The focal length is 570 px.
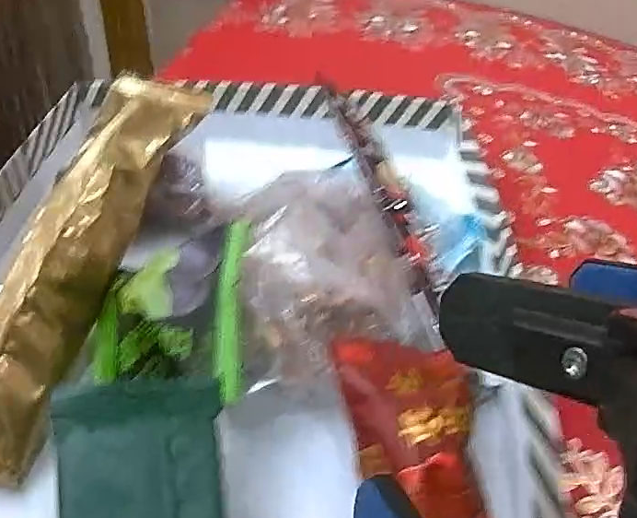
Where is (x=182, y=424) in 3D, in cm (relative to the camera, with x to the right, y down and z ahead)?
(-3.9, 4.8, 15.6)

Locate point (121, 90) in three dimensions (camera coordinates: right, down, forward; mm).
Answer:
(-82, -75, 229)

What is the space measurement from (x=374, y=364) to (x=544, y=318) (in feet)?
0.254

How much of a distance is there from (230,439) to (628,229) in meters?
0.272

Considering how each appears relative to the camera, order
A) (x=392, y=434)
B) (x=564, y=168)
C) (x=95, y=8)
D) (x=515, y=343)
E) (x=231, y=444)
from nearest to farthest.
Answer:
1. (x=515, y=343)
2. (x=392, y=434)
3. (x=231, y=444)
4. (x=564, y=168)
5. (x=95, y=8)

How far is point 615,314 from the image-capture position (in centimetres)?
8.6

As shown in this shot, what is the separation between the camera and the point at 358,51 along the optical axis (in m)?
0.480

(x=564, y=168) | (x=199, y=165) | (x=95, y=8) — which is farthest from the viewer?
(x=95, y=8)

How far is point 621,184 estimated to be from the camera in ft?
1.165

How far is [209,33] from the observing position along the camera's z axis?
500 millimetres

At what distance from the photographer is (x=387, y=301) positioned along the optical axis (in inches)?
7.63

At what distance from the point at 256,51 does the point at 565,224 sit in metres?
0.291

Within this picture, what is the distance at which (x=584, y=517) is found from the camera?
17.2 cm

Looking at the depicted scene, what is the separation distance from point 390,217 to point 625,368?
0.465ft

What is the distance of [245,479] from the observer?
0.554ft

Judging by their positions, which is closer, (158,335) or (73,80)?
(158,335)

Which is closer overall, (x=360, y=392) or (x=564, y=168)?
(x=360, y=392)

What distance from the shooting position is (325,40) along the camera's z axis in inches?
19.54

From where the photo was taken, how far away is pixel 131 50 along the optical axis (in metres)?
0.739

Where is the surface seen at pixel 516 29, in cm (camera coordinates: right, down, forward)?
(25.0, -27.3, 61.5)

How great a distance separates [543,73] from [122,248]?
461 millimetres

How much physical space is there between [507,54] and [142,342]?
49.4 centimetres

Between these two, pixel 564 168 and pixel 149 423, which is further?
pixel 564 168
